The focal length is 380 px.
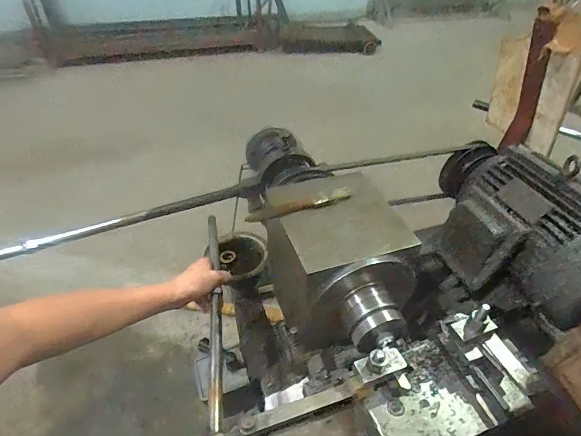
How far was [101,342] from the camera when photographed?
1442 mm

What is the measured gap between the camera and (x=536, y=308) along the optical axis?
1.883 ft

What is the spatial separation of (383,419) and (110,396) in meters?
1.262

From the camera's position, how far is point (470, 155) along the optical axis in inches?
29.26

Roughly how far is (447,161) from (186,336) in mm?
1215

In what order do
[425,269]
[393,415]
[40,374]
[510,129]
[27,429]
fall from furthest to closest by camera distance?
1. [40,374]
2. [27,429]
3. [510,129]
4. [425,269]
5. [393,415]

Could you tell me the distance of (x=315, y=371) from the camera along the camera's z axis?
50.6 centimetres

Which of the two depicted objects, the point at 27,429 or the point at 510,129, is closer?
the point at 510,129

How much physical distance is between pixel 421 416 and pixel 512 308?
1.046 feet

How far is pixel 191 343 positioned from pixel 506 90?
1.352 m

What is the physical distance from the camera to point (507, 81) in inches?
34.36

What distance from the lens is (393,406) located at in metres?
0.403

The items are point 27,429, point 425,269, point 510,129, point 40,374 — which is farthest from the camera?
point 40,374

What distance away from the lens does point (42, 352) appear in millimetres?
410

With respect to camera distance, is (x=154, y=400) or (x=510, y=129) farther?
(x=154, y=400)

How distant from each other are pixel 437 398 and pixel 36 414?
4.490 feet

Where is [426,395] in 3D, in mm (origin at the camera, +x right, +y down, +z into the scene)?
(156, 203, 413)

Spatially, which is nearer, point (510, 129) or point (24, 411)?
point (510, 129)

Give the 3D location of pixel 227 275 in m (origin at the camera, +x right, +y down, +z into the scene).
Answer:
(-0.104, 0.096, 0.623)

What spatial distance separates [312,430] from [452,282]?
38.6 cm

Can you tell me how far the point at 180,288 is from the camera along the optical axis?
547mm

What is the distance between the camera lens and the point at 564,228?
0.537m

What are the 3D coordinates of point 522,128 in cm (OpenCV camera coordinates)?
(53.3, -20.4, 85.6)
